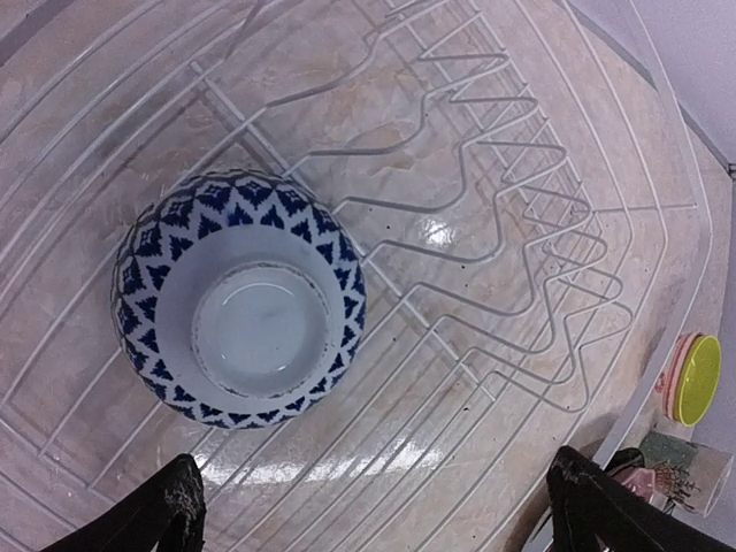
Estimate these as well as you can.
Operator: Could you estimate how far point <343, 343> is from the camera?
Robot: The depth is 0.156 meters.
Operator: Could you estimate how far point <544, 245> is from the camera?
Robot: The depth is 0.300 meters.
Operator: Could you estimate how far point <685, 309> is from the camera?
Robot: The depth is 0.211 meters.
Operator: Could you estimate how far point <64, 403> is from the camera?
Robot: The depth is 0.167 meters.
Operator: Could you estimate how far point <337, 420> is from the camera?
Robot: The depth is 0.238 meters.
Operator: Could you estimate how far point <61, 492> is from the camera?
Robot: The depth is 0.165 meters.
